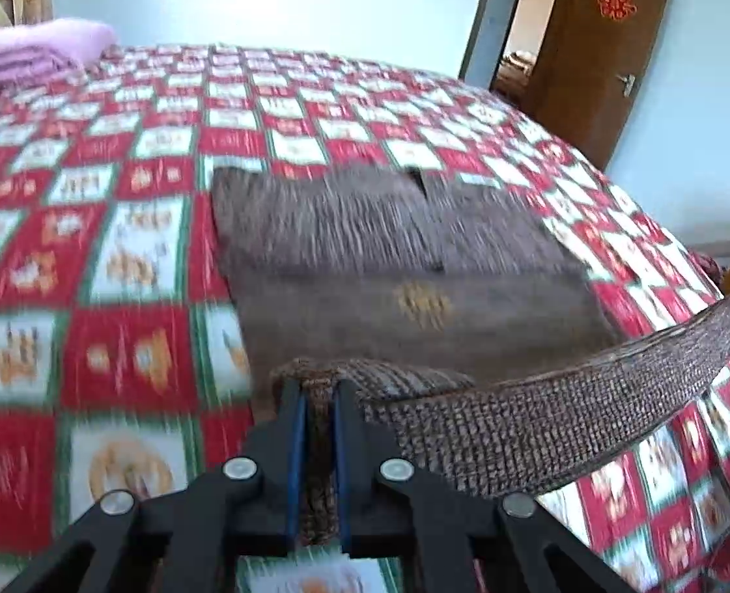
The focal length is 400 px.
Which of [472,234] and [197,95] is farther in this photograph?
[197,95]

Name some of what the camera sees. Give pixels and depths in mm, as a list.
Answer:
- brown knit sweater [415,297]: 353 mm
- ribbed hem [558,421]: 133 mm
- bed [4,265]: 247 mm

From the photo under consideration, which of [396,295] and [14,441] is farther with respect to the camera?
[396,295]

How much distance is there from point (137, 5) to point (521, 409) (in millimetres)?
2291

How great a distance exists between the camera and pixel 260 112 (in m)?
0.618

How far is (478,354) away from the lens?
318 mm

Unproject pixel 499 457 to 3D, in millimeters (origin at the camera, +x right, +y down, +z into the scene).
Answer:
(46, 54, 122)

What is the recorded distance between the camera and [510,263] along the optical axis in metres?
0.426

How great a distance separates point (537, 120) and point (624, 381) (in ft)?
10.456

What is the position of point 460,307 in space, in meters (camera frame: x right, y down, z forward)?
(0.087, 0.010, 0.357)

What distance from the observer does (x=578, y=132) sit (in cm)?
236.4

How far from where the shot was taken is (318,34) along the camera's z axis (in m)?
1.879

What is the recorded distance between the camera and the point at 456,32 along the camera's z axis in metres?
2.099

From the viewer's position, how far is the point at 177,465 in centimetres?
19.4

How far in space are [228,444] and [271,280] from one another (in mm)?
144

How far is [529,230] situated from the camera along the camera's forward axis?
49.3 centimetres

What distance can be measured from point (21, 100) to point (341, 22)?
1.861 m

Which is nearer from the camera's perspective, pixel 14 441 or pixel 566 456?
pixel 566 456
